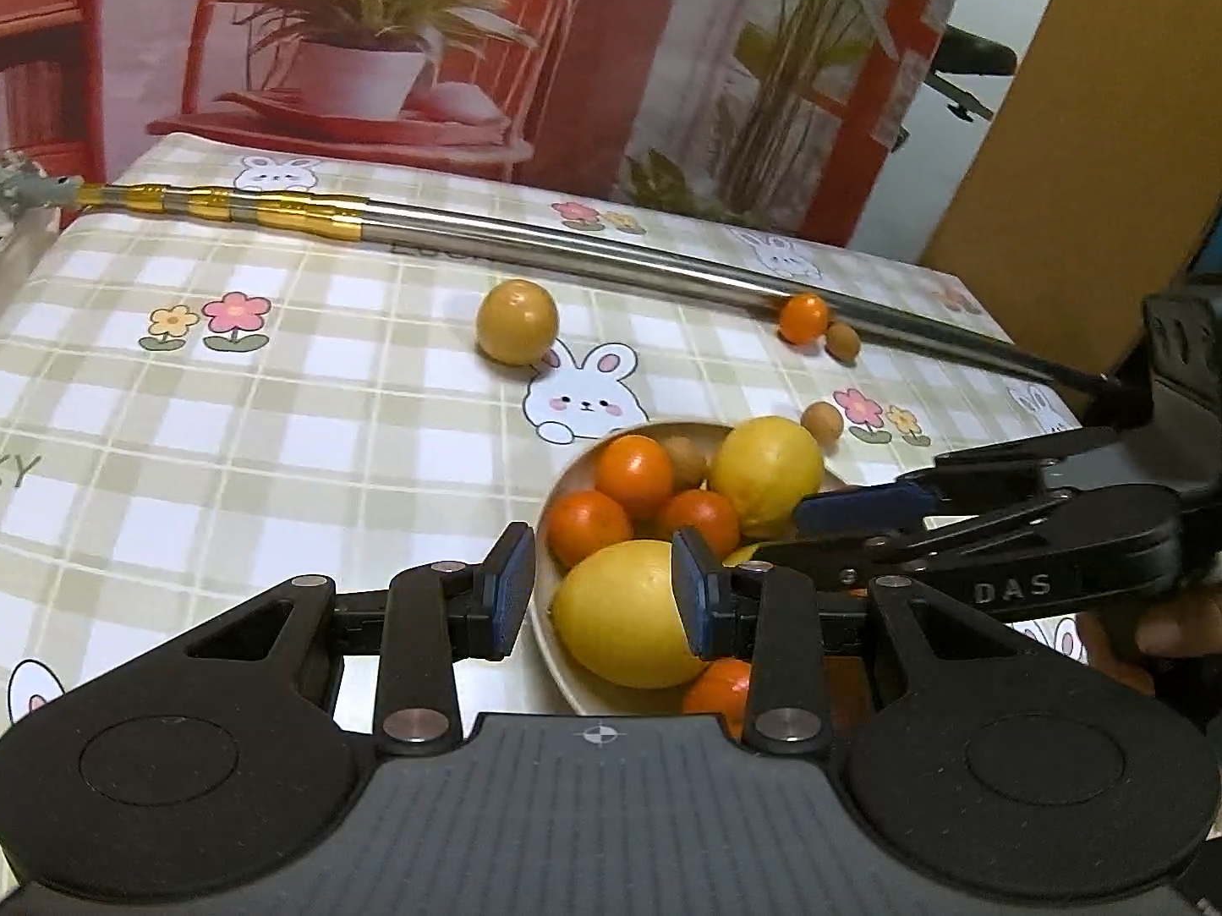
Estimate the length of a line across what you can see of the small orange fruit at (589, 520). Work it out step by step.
True span ≈ 3.2 cm
Opposite edges: (547, 542), (620, 506)
Span in the image = √((620 − 547)² + (542 − 506)²) = 81 px
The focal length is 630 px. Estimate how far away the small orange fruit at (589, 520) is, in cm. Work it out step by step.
Distance = focal length × true span ÷ span in the image = 630 × 3.2 ÷ 81 = 24.9 cm
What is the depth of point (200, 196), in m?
0.35
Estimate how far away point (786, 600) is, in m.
0.09
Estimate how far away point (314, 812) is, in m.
0.04
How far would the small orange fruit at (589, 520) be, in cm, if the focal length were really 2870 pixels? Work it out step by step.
Distance = focal length × true span ÷ span in the image = 2870 × 3.2 ÷ 81 = 113.4 cm
